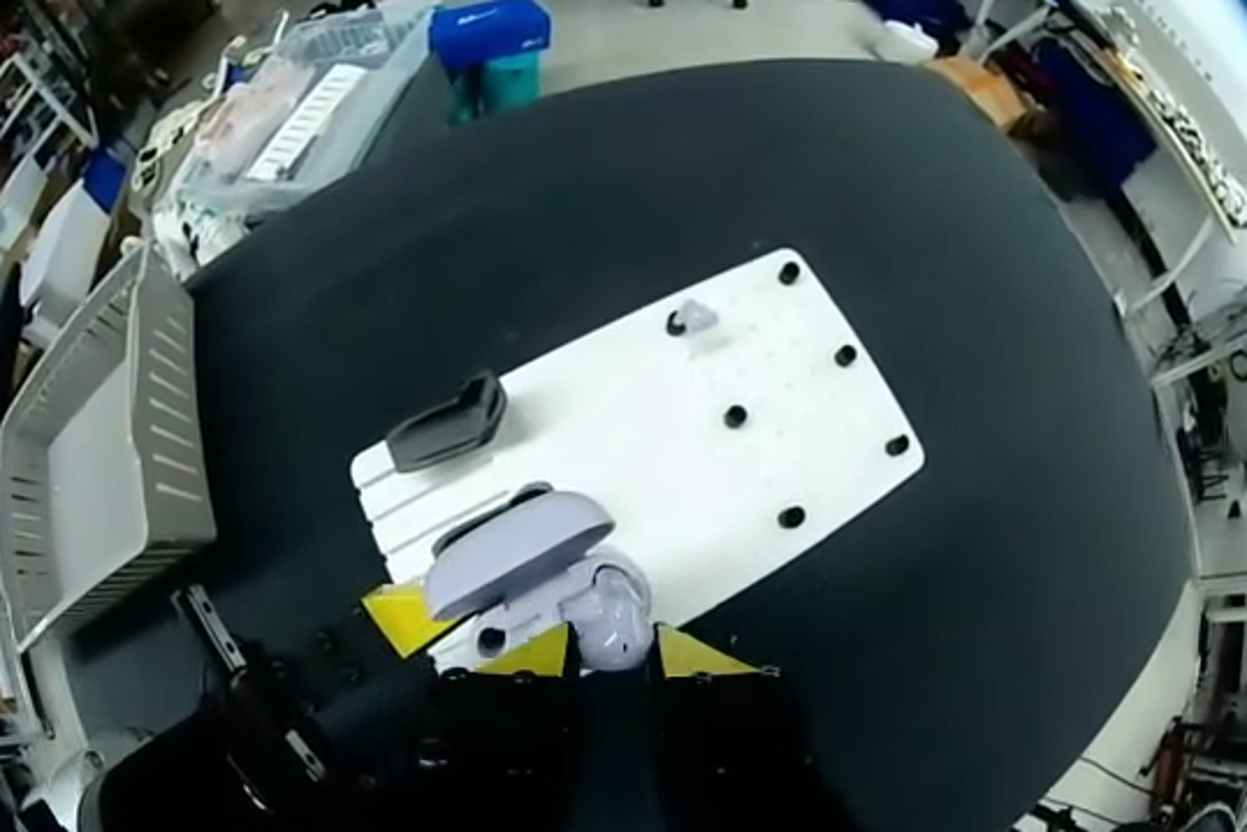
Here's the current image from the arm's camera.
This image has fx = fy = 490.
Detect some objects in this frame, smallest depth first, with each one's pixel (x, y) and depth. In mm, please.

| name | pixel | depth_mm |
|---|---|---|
| dark gray plastic part | [469, 420] | 226 |
| white board | [731, 422] | 247 |
| white board | [318, 105] | 472 |
| teal bin | [508, 82] | 960 |

